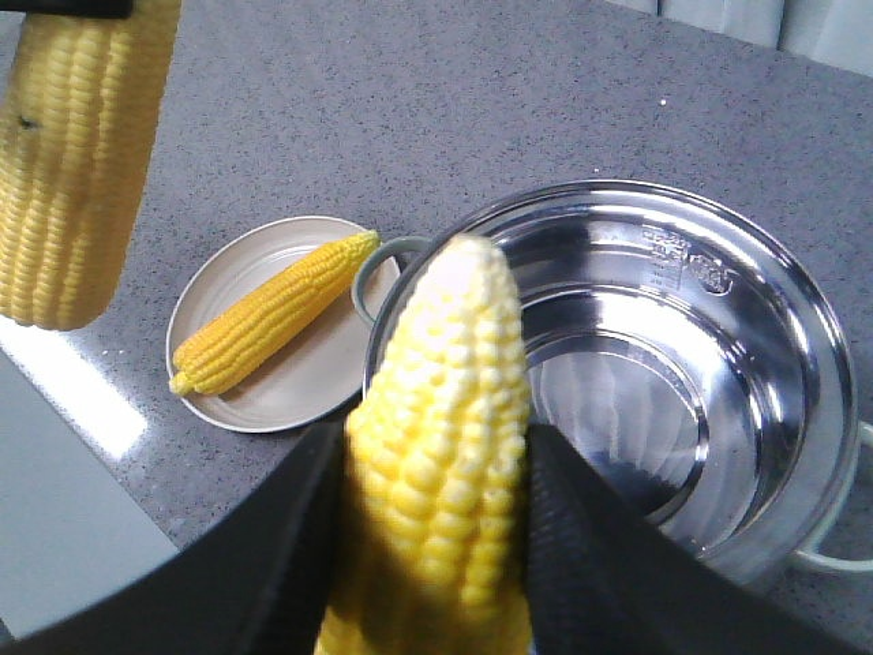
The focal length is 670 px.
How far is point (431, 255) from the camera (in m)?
0.39
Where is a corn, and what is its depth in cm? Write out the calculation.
Location: (428, 565)
Opposite edges: (348, 444), (524, 444)
Span in the image = 524 - 348 = 176 px
Real span ≈ 2.9 cm
Distance from the camera = focal length * real span / span in the image = 670 * 2.9 / 176 = 11.0 cm
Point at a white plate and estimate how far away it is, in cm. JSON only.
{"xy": [317, 371], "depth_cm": 48.7}
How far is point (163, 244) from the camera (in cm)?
61.6
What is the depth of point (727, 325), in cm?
36.1
